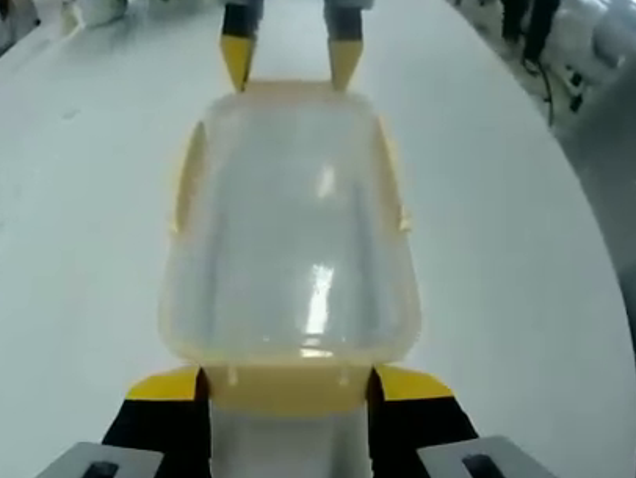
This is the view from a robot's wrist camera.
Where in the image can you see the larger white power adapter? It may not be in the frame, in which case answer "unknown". unknown
Find the white table and give the pixel. It may not be in the frame, in which case answer "unknown". (10, 229)
how much further is the point at (57, 129) than the point at (155, 210) from the cam
Report lengths in meters. Digits only. 0.056
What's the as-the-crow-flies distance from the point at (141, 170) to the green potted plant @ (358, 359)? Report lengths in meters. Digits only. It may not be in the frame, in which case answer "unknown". unknown
Judge whether the point at (68, 184) lies more than 0.59 metres away from the camera. Reply YES or NO. NO
